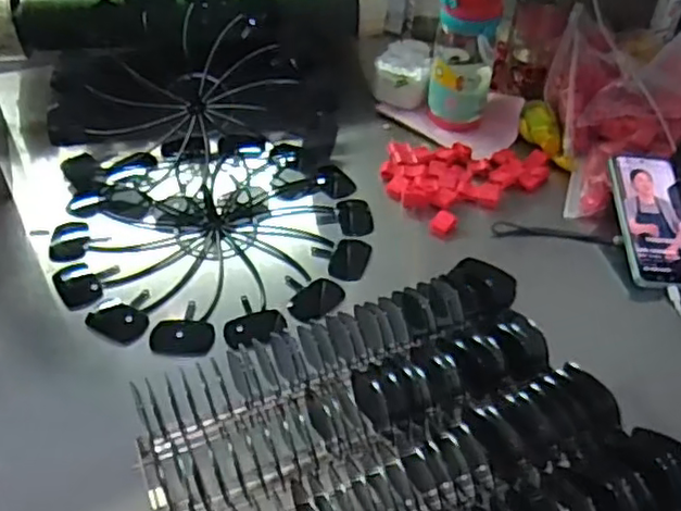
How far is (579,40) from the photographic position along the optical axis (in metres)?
0.815

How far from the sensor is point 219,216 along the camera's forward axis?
768mm

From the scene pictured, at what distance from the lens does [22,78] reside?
37.93 inches

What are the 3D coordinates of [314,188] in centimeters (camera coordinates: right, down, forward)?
(-3.0, -7.7, 81.3)

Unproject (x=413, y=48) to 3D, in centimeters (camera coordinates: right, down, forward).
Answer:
(9.6, -27.3, 92.2)

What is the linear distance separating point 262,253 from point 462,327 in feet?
0.853

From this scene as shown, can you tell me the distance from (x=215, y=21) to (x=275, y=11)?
7.7 centimetres

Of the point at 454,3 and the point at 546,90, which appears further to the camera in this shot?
the point at 546,90

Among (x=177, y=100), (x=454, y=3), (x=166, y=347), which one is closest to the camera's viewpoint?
(x=166, y=347)

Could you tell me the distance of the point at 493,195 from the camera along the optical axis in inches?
31.34

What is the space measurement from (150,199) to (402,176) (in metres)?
0.287

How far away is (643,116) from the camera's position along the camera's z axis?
802 mm

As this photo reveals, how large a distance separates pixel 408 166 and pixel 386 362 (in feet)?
1.070

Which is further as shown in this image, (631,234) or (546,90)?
(546,90)

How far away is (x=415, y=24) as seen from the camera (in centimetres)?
93.7

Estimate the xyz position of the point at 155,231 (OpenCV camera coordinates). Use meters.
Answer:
(-0.198, -0.026, 0.761)

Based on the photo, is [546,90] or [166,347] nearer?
[166,347]

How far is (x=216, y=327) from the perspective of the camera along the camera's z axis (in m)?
0.669

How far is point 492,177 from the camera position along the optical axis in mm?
816

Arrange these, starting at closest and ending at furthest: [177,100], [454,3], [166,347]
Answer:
[166,347], [454,3], [177,100]

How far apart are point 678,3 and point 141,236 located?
0.764 metres

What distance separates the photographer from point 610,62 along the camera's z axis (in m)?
0.831

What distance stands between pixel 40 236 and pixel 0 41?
24.9 centimetres
